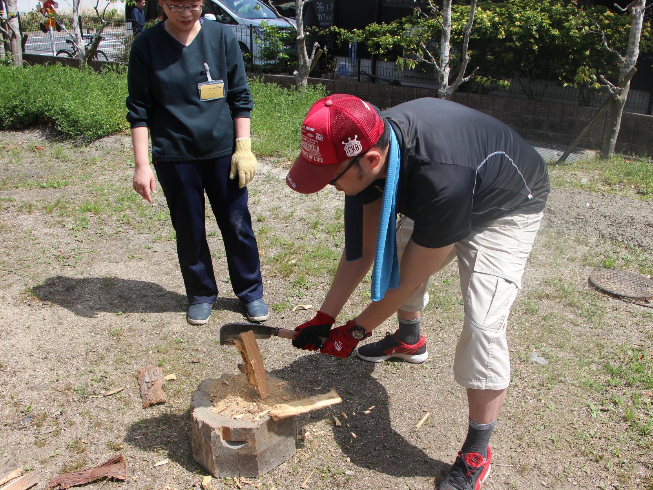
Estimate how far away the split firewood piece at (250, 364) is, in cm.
258.6
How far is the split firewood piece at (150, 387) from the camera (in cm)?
306.2
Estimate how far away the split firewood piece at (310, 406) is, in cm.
258.6
